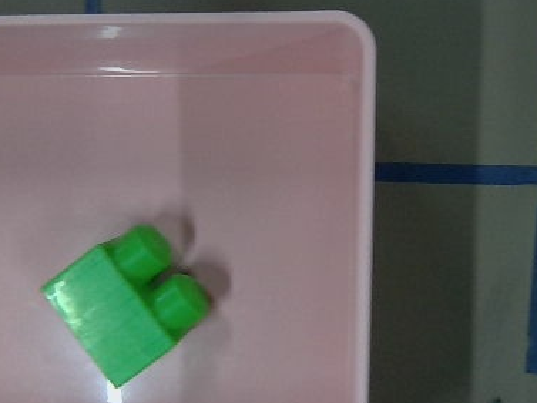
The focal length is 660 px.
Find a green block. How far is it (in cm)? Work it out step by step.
Pixel: (127, 318)
Edge pixels: (91, 249), (167, 350)
Apparent span = √((167 − 91)² + (350 − 249)²) = 126 px
Physical span ≈ 6.2 cm
Distance from the camera = focal length × physical span / apparent span = 660 × 6.2 / 126 = 32.5 cm
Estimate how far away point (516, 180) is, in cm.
33.8
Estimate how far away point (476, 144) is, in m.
0.341
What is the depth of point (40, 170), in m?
0.352
